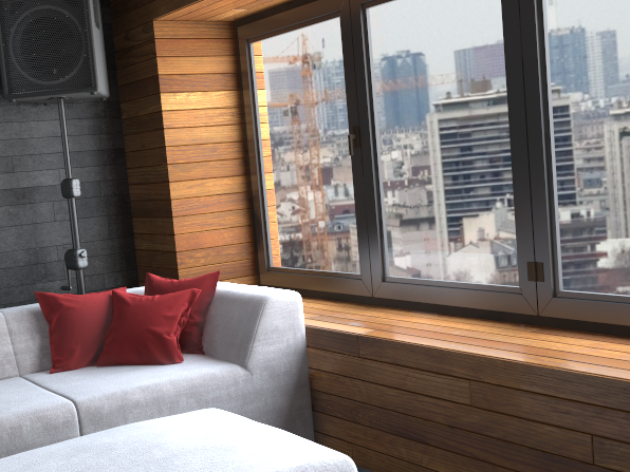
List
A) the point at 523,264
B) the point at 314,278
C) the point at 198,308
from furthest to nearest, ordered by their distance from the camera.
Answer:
1. the point at 314,278
2. the point at 198,308
3. the point at 523,264

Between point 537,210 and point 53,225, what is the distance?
2.64 meters

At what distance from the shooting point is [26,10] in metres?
4.35

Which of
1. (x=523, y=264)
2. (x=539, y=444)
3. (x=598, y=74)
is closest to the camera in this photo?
(x=539, y=444)

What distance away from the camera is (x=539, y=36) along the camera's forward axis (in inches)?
128

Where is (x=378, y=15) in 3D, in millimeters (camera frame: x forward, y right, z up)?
(3958, 267, 925)

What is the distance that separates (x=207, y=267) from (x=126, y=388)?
1.50 m

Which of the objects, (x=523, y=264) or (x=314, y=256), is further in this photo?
(x=314, y=256)

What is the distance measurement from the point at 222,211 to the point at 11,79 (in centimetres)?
122

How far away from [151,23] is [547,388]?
2826mm

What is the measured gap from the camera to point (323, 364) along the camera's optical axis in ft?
12.3

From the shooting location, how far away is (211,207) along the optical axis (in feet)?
15.9

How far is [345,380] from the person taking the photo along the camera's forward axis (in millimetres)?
3641

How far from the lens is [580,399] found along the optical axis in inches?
106

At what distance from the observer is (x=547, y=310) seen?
3.36 meters

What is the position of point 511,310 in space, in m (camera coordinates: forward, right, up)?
(3.50, 0.73, -0.28)

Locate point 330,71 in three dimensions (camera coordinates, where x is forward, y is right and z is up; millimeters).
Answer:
(4282, 69, 749)

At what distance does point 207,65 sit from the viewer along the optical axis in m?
4.81

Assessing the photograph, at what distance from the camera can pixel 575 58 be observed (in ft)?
10.4

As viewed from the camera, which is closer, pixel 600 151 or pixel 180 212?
pixel 600 151

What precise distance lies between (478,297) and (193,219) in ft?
5.66

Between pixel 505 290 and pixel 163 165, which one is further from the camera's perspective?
pixel 163 165

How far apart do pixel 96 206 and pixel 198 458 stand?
2.83m
